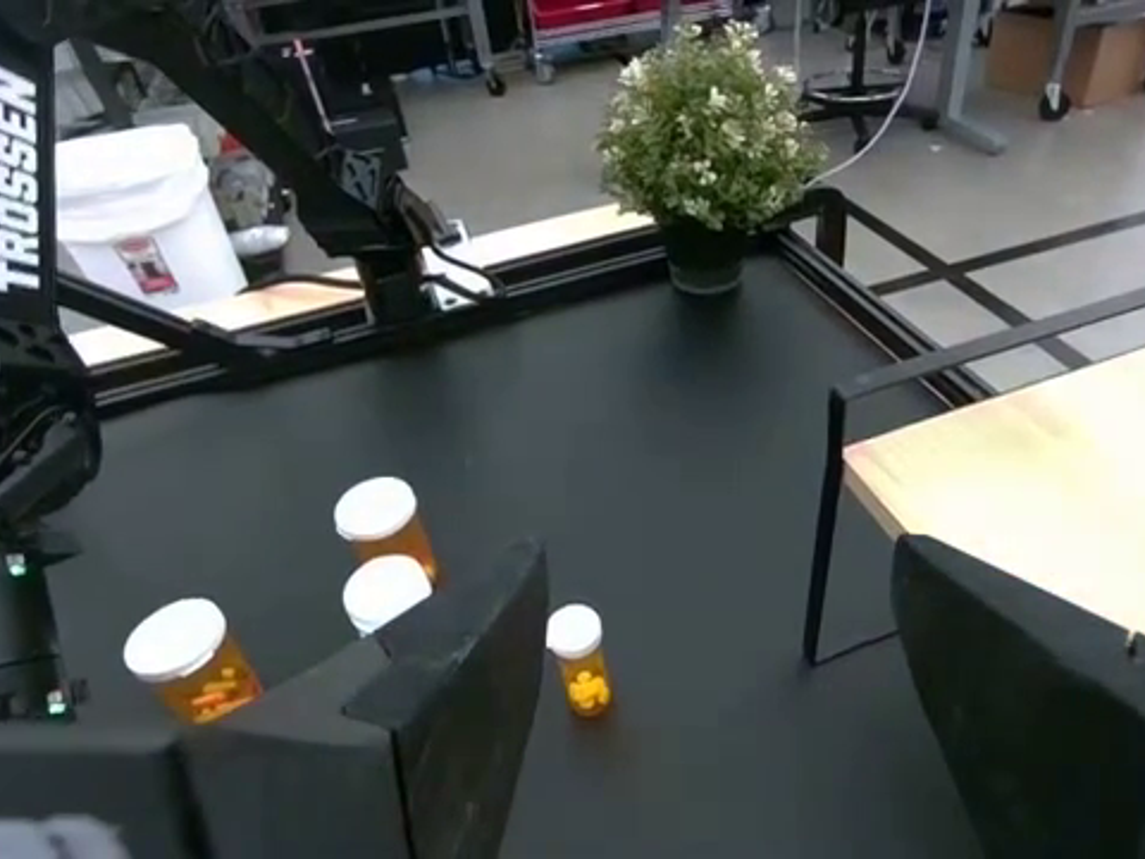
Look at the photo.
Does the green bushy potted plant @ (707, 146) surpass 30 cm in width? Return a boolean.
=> False
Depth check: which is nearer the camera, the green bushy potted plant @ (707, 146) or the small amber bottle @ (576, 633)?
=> The small amber bottle.
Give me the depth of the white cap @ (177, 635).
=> About 38.1 cm.
